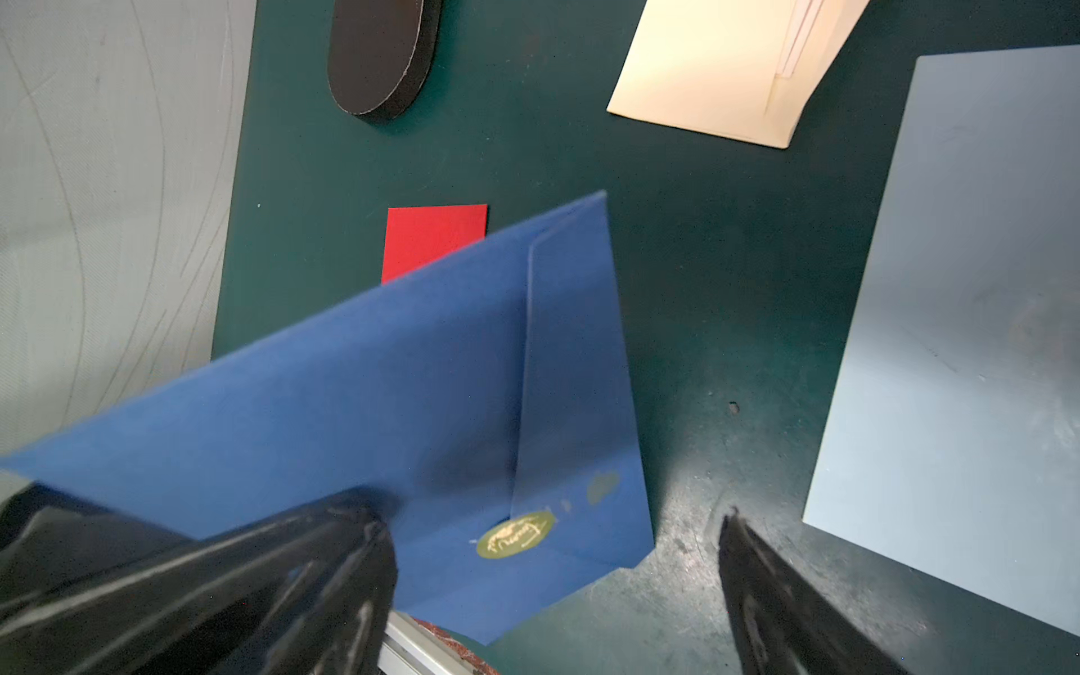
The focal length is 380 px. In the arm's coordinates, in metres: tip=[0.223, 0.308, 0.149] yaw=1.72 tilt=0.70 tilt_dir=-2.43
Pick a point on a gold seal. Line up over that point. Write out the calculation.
Gold seal: at (514, 540)
Spot straight below the gripper: (646, 453)
Offset right in the picture ~ -0.031 m
Offset up in the picture ~ -0.016 m
Picture right, in the arm's axes = (cos(yaw), sin(yaw)) = (cos(1.72), sin(1.72)) = (-0.149, 0.989)
Picture up, in the arm's axes = (-sin(yaw), cos(yaw)) = (-0.989, -0.149)
Move = offset right * picture right + offset up * picture up = -0.031 * (-0.149, 0.989) + (-0.016) * (-0.989, -0.149) = (0.020, -0.028) m
New position = tip + move = (0.223, 0.308) + (0.020, -0.028) = (0.243, 0.280) m
Distance to move = sqrt(0.020**2 + (-0.028)**2) = 0.034 m
Already lined up (within 0.02 m)? 0.034 >= 0.02, so no
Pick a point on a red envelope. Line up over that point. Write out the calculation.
Red envelope: at (435, 239)
Spot straight below the gripper: (646, 453)
Offset right in the picture ~ -0.155 m
Offset up in the picture ~ 0.137 m
Picture right, in the arm's axes = (cos(yaw), sin(yaw)) = (cos(1.72), sin(1.72)) = (-0.149, 0.989)
Picture up, in the arm's axes = (-sin(yaw), cos(yaw)) = (-0.989, -0.149)
Move = offset right * picture right + offset up * picture up = -0.155 * (-0.149, 0.989) + 0.137 * (-0.989, -0.149) = (-0.112, -0.174) m
New position = tip + move = (0.223, 0.308) + (-0.112, -0.174) = (0.111, 0.134) m
Distance to move = sqrt((-0.112)**2 + (-0.174)**2) = 0.207 m
Already lined up (within 0.02 m)? 0.207 >= 0.02, so no
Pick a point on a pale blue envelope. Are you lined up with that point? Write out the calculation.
Pale blue envelope: at (964, 322)
Spot straight below the gripper: (646, 453)
Offset right in the picture ~ 0.139 m
Offset up in the picture ~ 0.064 m
Picture right, in the arm's axes = (cos(yaw), sin(yaw)) = (cos(1.72), sin(1.72)) = (-0.149, 0.989)
Picture up, in the arm's axes = (-sin(yaw), cos(yaw)) = (-0.989, -0.149)
Move = offset right * picture right + offset up * picture up = 0.139 * (-0.149, 0.989) + 0.064 * (-0.989, -0.149) = (-0.084, 0.128) m
New position = tip + move = (0.223, 0.308) + (-0.084, 0.128) = (0.139, 0.436) m
Distance to move = sqrt((-0.084)**2 + 0.128**2) = 0.153 m
Lined up (within 0.02 m)? 0.153 >= 0.02, so no
